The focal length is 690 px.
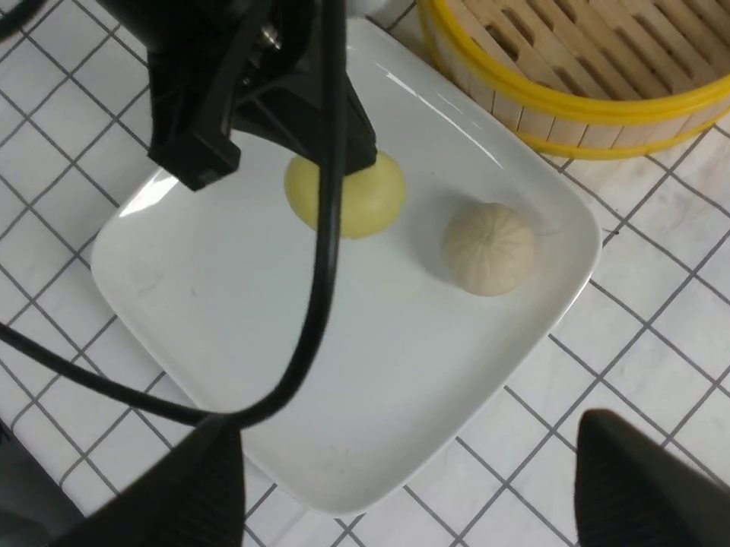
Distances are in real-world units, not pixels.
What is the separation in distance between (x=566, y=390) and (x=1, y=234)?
0.370 m

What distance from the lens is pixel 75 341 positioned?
43.2 centimetres

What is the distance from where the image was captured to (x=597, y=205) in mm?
408

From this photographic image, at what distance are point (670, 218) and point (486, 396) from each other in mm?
150

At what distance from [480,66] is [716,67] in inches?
5.34

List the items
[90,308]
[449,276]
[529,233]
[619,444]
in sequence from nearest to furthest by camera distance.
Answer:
[619,444]
[529,233]
[449,276]
[90,308]

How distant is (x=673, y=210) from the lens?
15.80 inches

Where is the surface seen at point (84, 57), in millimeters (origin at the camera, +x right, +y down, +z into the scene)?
(-192, -148, 475)

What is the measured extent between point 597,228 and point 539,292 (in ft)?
0.154

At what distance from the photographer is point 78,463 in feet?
1.363

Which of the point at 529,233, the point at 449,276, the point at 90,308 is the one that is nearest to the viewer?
the point at 529,233

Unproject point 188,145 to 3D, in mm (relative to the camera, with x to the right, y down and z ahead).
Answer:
(-47, -34, 185)

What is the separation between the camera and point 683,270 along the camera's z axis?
15.46 inches

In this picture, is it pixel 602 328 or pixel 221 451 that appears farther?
pixel 602 328

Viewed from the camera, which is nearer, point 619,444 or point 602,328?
point 619,444

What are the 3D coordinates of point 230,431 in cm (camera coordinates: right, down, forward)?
(-2.1, 2.5, 10.8)

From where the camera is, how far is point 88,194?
45.3 cm

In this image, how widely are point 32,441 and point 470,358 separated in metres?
0.271

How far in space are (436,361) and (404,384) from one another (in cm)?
2.2

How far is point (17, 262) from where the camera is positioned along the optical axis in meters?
0.449

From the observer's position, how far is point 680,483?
8.5 cm

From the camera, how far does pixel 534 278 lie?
1.290 ft

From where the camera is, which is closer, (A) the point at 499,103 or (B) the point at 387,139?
(A) the point at 499,103
